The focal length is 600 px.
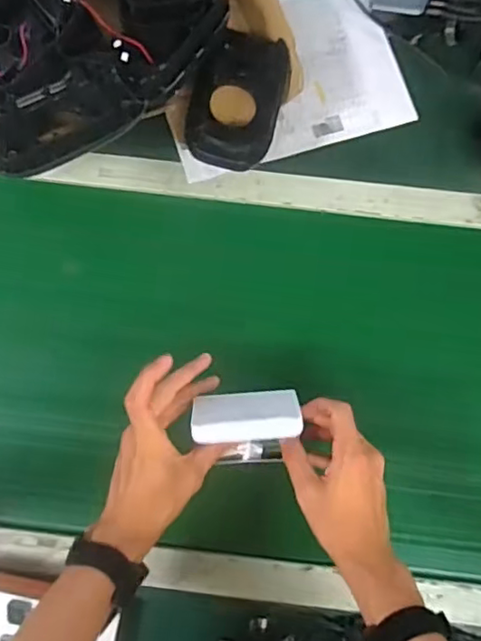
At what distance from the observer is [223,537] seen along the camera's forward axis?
1.993ft

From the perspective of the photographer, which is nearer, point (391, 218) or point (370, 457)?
point (370, 457)

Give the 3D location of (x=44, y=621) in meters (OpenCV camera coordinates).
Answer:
(-0.143, 0.218, 0.438)

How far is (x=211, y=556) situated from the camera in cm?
62.8

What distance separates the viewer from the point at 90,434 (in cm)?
70.9

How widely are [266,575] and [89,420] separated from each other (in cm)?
26.7

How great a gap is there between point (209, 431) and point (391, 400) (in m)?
0.303

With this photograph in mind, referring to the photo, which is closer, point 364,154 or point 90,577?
point 90,577

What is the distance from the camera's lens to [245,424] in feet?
1.711

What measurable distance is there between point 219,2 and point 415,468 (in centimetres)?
56.6

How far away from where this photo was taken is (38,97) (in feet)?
1.917

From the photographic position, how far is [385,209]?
2.342 feet

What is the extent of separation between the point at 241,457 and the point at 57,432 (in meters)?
0.254

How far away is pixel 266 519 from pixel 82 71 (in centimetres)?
49.1

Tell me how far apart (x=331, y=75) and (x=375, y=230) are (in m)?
0.208

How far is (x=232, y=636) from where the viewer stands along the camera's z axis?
61.4 cm

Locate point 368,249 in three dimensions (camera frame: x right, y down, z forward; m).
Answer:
(0.156, -0.088, 0.736)

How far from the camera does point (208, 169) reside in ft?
2.346

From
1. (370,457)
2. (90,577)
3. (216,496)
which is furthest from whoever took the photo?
(216,496)

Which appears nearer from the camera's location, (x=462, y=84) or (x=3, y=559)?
(x=3, y=559)

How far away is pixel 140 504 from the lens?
0.507 m

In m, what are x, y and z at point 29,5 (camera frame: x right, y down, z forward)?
(-0.210, -0.313, 0.585)

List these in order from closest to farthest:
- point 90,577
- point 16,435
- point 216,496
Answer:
point 90,577
point 216,496
point 16,435
